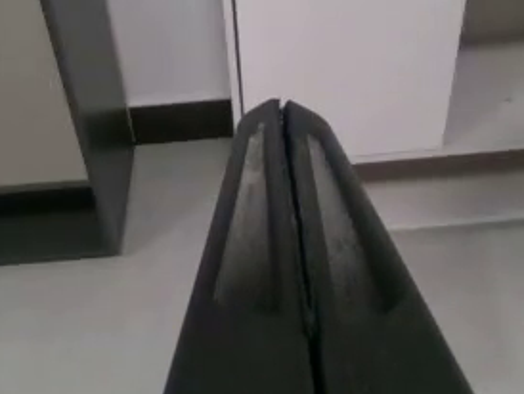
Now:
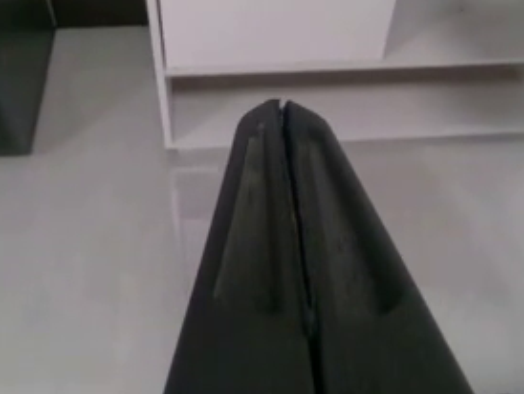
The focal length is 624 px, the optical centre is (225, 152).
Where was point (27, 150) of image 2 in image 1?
[117, 251]
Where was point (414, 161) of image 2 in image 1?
[480, 245]
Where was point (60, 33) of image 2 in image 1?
[138, 149]
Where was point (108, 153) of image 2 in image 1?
[192, 251]
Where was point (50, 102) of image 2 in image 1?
[136, 207]
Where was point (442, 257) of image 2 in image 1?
[521, 332]
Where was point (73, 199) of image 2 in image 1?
[163, 293]
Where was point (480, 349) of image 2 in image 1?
out of view
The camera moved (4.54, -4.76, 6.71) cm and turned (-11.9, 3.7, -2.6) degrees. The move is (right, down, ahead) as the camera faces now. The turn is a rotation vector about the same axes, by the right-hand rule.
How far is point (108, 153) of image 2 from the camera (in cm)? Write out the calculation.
Match in image 1: (192, 251)
Lens distortion: small
Corrected for the turn = (192, 251) rotated by (11.9, -3.7, 2.6) degrees = (150, 118)
Shift in x = 150 − 108 = 42 px
Pixels from centre = 150 − 225 = -75 px
Depth = (focal length × move right − pixels from centre × move ahead) / shift = (624 × 4.54 − (-75) × 6.71) / 42 = (2832.96 − (-503.25)) / 42 = 3336.21 / 42 = 79.4 cm
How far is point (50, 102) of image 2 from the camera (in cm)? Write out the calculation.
Match in image 1: (136, 207)
Lens distortion: small
Corrected for the turn = (136, 207) rotated by (11.9, -3.7, 2.6) degrees = (94, 72)
Shift in x = 94 − 50 = 44 px
Pixels from centre = 94 − 225 = -131 px
Depth = (focal length × move right − pixels from centre × move ahead) / shift = (624 × 4.54 − (-131) × 6.71) / 44 = (2832.96 − (-879.01)) / 44 = 3711.97 / 44 = 84.4 cm
